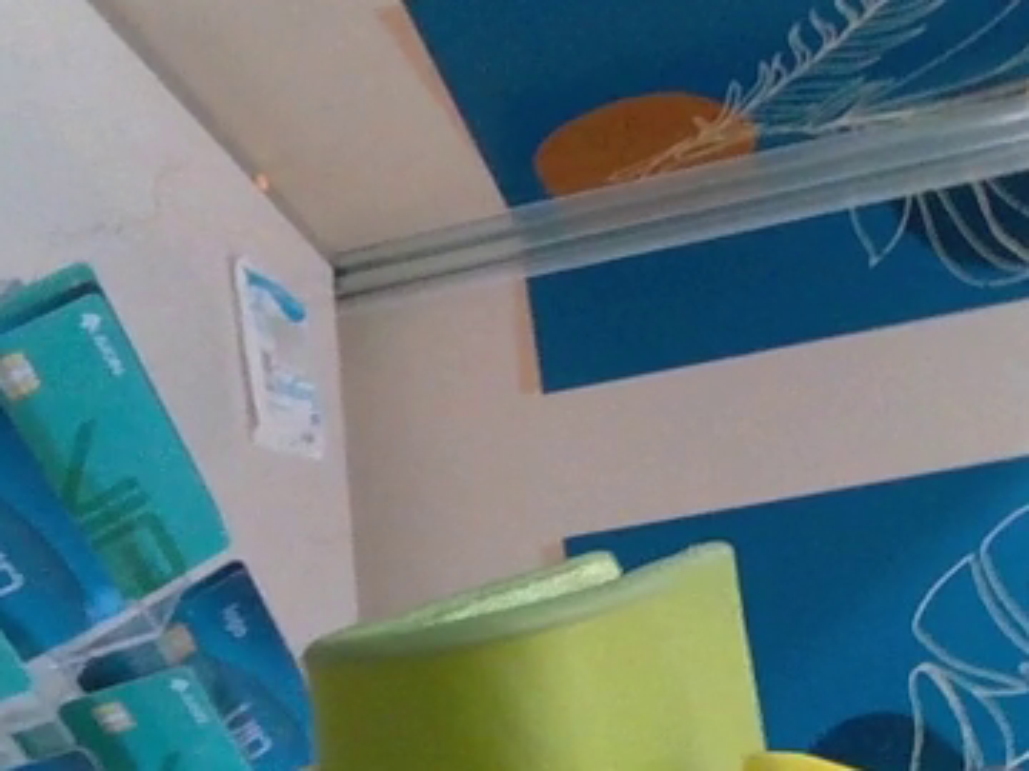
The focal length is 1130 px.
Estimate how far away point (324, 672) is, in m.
0.075
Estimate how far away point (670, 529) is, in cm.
79.0
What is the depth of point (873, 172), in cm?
83.7
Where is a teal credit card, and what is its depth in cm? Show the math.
Position in the image: (87, 409)
Opposite edges: (41, 465), (159, 400)
Size in the image = √((159 - 41)² + (465 - 400)²) = 135 px
Actual size ≈ 3.3 cm
Distance from the camera = focal length · actual size / size in the image = 1130 · 3.3 / 135 = 27.6 cm
